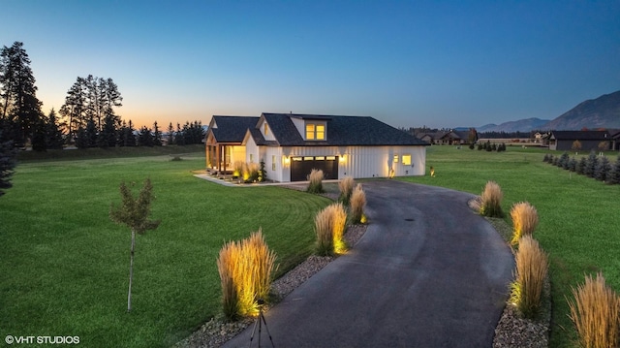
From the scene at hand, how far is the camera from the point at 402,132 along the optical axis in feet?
113

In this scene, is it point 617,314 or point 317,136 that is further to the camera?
point 317,136

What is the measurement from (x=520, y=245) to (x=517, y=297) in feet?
3.57

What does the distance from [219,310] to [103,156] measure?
67612 millimetres

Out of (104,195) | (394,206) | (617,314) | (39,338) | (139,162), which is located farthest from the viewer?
(139,162)

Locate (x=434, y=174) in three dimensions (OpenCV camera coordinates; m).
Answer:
(11.92, 0.00, 33.84)

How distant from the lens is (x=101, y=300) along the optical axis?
7.57m

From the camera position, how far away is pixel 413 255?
33.2 feet

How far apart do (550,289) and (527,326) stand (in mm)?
2220

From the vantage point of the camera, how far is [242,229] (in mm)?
13609

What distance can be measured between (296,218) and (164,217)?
586cm

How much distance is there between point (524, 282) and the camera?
6680mm

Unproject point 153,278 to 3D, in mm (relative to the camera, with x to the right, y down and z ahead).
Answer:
(-3888, 2600, 8781)

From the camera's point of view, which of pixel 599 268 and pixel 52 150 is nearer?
pixel 599 268

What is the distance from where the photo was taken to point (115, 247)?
37.1ft

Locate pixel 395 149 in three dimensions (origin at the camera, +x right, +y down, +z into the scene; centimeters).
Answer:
(783, -221, 3228)

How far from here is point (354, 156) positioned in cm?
3069

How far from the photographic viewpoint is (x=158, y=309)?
7145mm

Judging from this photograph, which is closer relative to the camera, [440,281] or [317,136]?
[440,281]

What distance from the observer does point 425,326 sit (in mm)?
6168

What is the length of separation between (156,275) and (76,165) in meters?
43.8

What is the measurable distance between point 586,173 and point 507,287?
33005 mm

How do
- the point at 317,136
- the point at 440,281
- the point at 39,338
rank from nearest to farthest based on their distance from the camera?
the point at 39,338 < the point at 440,281 < the point at 317,136
